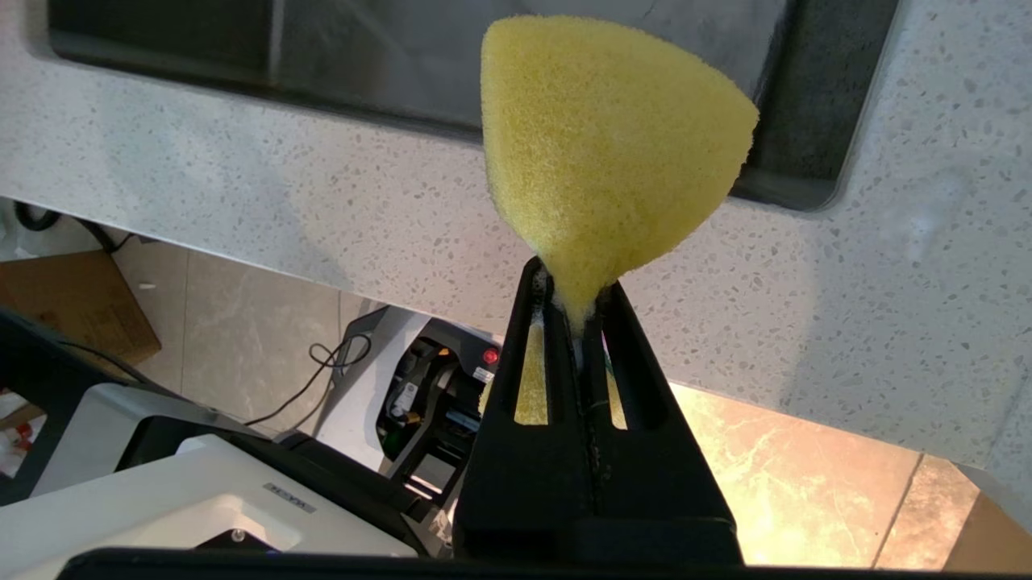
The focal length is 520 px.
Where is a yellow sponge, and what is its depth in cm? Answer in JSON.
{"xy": [617, 122], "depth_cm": 10.4}
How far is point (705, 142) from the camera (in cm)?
11.5
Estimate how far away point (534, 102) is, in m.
0.105
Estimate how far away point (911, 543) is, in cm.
104.6
